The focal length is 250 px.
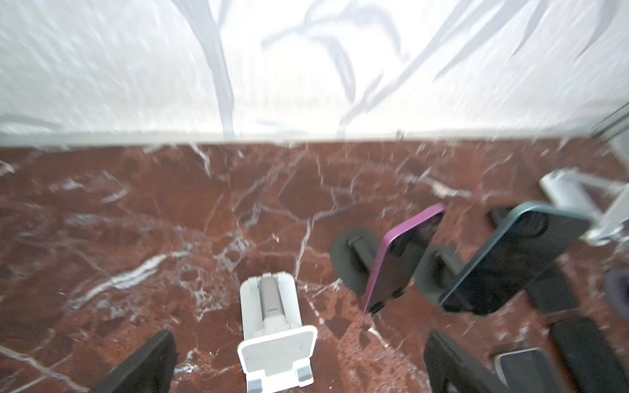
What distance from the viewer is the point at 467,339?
1.056 ft

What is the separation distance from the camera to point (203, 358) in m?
0.263

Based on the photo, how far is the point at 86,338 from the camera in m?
0.251

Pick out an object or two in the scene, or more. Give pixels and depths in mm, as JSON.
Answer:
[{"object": "dark round-based stand", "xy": [351, 257], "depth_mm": 342}, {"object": "empty white stand", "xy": [273, 351], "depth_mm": 213}]

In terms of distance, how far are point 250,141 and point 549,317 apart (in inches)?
19.14

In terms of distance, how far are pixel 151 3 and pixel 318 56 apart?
0.668 ft

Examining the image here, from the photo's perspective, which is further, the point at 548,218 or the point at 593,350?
the point at 593,350

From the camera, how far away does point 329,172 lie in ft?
1.327

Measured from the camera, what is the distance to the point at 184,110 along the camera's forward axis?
1.260 feet

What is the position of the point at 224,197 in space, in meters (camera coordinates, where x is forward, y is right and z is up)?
(0.354, -0.129, -0.001)

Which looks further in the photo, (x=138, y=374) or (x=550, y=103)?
(x=550, y=103)

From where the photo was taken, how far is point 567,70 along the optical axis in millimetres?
462

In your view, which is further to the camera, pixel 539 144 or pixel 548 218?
pixel 539 144

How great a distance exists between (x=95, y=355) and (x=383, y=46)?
48.9 centimetres

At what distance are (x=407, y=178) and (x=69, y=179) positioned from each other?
1.626 feet

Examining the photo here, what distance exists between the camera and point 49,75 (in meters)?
0.307

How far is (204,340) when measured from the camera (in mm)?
270

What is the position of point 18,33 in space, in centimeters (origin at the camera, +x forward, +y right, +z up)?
(26.6, -32.9, 17.0)
